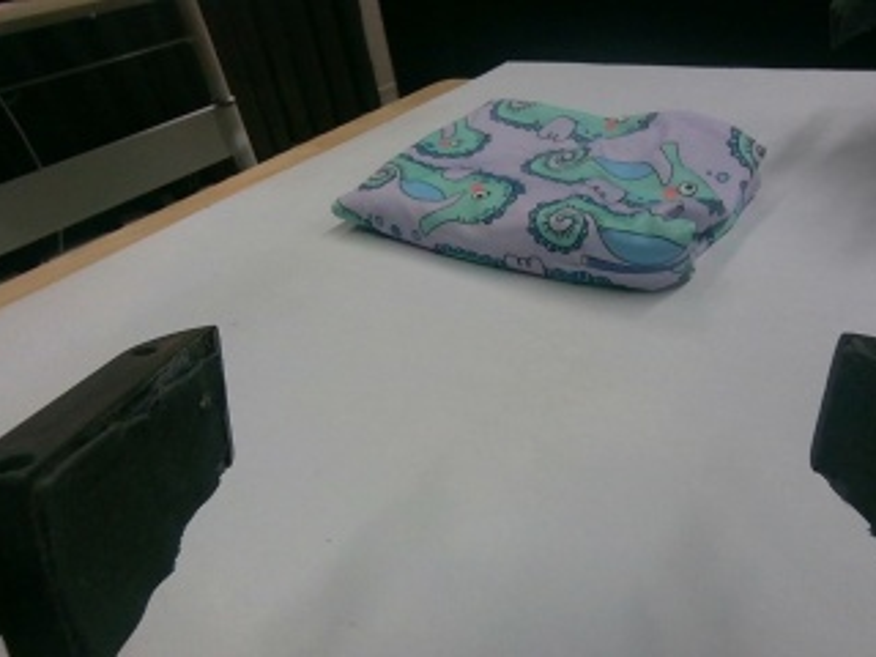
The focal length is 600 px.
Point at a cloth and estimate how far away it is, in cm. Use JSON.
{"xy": [557, 192], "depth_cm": 31.1}
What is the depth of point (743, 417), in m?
0.214
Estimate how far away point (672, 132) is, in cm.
33.1
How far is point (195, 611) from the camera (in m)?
0.183
